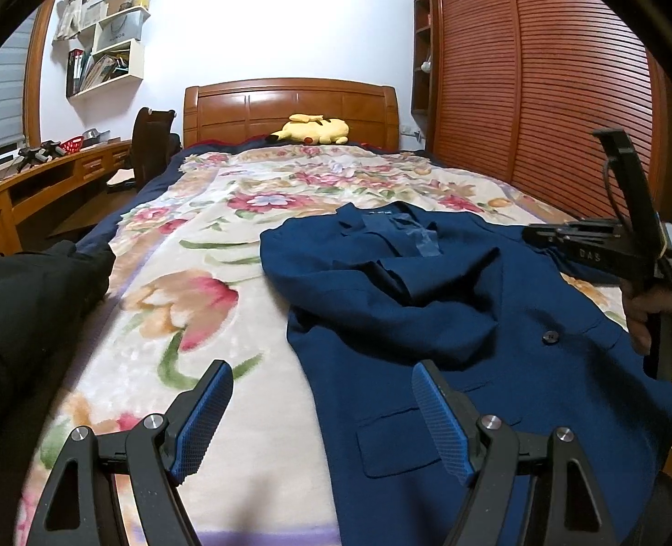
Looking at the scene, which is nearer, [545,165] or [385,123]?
[545,165]

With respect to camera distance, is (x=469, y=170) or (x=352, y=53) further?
(x=352, y=53)

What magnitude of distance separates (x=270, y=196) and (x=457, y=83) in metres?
1.345

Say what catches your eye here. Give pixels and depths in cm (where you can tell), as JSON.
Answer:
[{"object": "floral blanket", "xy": [191, 306], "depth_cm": 28.5}, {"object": "navy jacket", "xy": [444, 306]}]

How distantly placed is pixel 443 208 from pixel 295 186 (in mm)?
420

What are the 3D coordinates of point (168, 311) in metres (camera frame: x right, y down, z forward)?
(-0.185, 0.040, 0.274)

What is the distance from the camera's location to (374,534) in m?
0.097

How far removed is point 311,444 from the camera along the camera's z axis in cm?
15.9

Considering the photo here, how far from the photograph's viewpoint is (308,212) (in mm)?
581

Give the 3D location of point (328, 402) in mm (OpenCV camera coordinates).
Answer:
(-5, 89, 181)

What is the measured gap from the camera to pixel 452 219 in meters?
0.540

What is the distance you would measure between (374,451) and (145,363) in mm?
208

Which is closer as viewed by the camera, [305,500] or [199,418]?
[199,418]

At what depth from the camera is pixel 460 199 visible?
75.9 cm

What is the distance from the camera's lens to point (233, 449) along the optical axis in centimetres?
14.8

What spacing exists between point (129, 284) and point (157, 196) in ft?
1.873

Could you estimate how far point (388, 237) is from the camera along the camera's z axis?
40.9 centimetres

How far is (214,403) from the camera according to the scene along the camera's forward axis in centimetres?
8.5
